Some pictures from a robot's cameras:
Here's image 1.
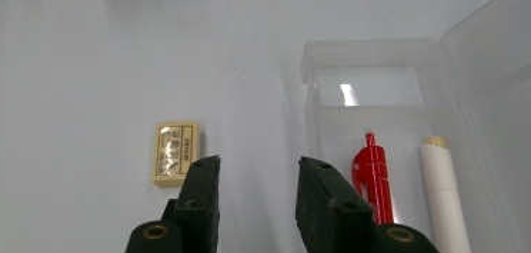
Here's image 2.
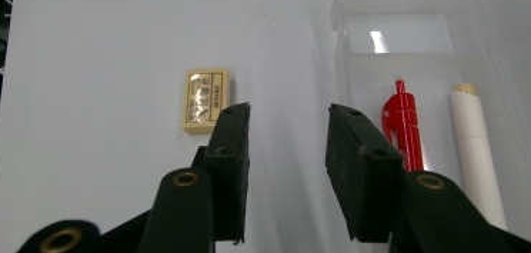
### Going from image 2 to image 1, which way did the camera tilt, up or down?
Up.

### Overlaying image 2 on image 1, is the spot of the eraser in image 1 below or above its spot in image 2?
Below.

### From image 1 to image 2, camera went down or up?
Down.

